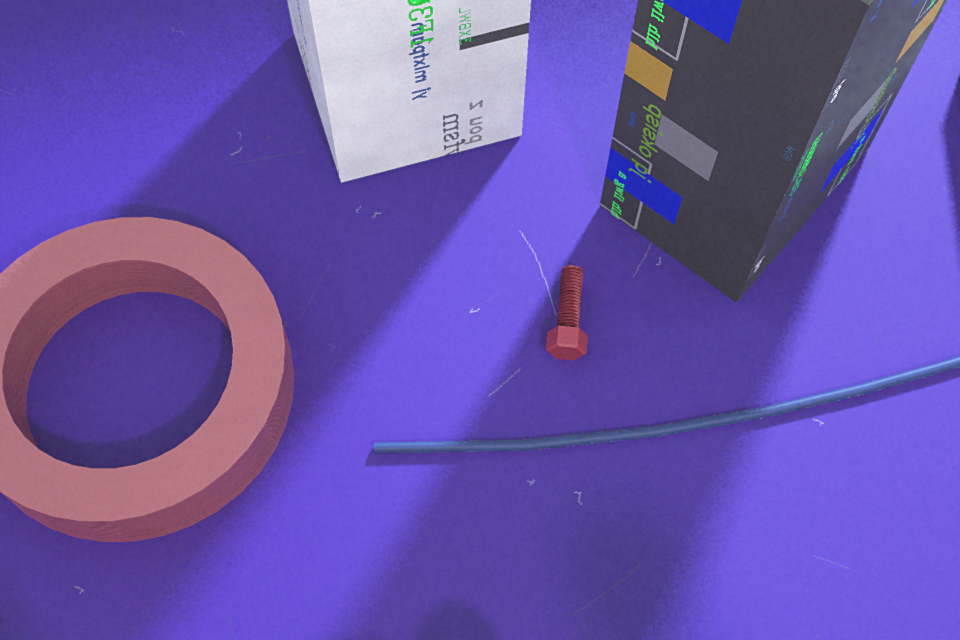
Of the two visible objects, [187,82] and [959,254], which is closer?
[959,254]

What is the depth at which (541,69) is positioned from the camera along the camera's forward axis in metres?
0.483

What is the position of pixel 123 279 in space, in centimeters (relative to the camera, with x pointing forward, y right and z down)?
(42.7, -12.7, -1.4)

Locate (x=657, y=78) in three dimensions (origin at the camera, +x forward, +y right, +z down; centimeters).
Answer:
(37.2, 5.5, -7.5)

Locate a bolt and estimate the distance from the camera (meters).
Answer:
(567, 327), 0.418 meters

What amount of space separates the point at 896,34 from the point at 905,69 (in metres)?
0.065

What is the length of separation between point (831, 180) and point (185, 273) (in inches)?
9.18

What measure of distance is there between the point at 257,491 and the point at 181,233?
0.094 metres

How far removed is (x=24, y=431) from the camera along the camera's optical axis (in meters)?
0.401

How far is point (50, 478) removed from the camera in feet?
1.250

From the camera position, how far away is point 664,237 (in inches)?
17.25

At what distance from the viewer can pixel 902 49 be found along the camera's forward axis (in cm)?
37.8

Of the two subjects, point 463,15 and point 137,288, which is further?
point 137,288

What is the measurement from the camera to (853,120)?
388 mm

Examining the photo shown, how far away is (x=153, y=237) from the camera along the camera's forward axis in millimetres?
420

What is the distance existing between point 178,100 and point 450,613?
0.752 ft

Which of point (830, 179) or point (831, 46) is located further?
point (830, 179)

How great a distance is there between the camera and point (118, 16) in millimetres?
493
